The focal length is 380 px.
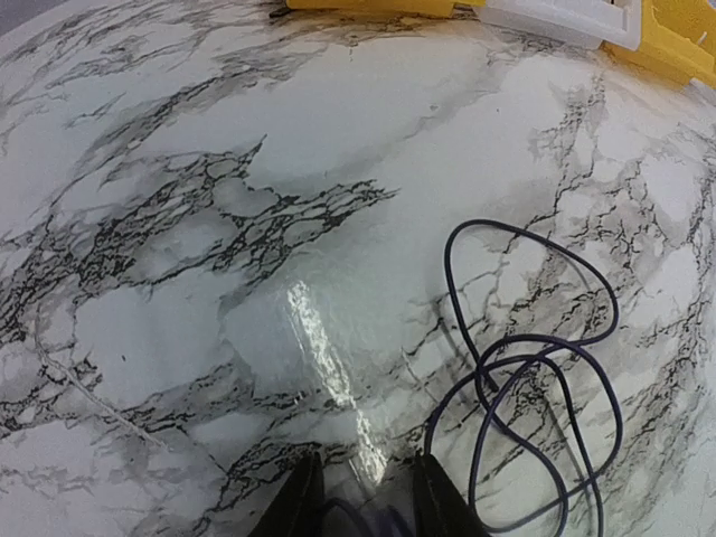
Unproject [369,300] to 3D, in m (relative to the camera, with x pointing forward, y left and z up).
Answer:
(0.120, -0.001, -0.008)

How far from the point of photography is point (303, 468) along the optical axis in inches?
3.23

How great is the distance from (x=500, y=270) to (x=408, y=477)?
7.6cm

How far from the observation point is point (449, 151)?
0.488ft

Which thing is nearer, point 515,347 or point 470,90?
point 515,347

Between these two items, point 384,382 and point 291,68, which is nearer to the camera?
point 384,382

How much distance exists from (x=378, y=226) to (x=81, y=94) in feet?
0.594

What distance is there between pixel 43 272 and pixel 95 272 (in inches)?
1.11

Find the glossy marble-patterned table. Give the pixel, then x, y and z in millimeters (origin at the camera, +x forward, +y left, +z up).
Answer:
[168, 168], at (133, 79, 43)

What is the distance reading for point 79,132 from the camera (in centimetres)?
13.8

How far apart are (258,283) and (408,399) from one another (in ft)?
0.195

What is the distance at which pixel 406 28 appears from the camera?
0.188 meters

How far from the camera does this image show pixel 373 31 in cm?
18.3

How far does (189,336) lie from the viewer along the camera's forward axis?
0.109 m

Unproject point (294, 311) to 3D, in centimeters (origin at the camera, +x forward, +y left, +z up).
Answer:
(11.6, 2.2, -1.1)

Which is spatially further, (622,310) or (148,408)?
(622,310)

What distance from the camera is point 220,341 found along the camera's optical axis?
109 mm

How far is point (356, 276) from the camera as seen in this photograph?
0.122 meters
